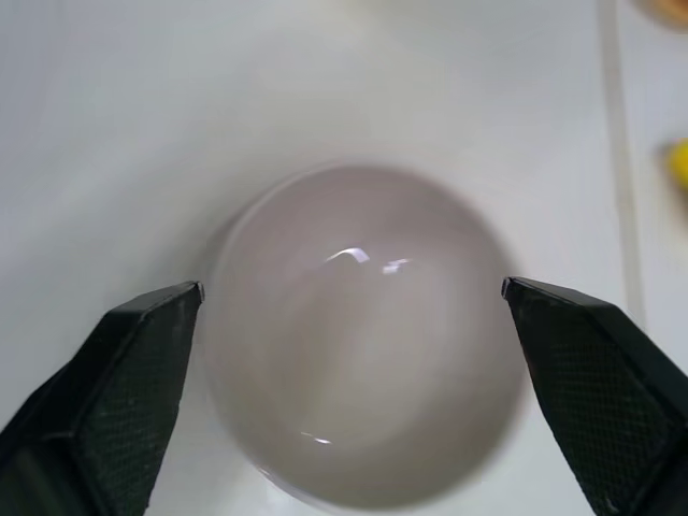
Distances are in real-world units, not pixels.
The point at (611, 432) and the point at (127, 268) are 0.191 m apart.
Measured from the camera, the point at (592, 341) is 0.069 m away.
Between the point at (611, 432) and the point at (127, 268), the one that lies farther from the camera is the point at (127, 268).
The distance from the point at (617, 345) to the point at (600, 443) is 0.017 m.
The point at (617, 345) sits 0.065 m from the camera.
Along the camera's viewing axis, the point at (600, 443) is 0.068 m out.
